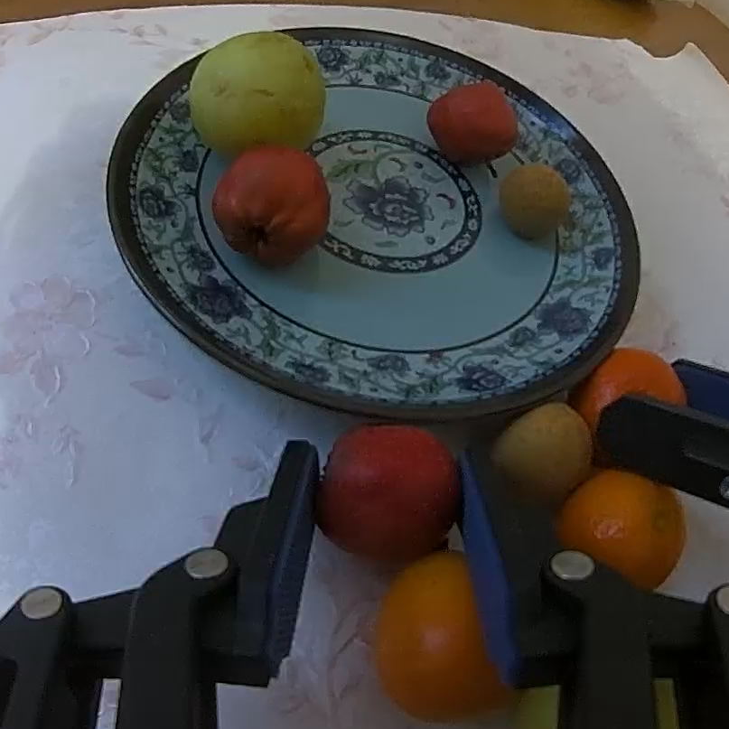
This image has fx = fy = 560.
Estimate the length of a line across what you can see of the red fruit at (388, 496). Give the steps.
Real size: about 3.0 cm
Edges: (366, 559), (414, 426)
Size in the image = sqrt((414 - 366)^2 + (559 - 426)^2) = 141 px
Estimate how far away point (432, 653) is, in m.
0.092
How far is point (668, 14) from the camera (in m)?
0.451
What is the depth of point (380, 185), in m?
0.187
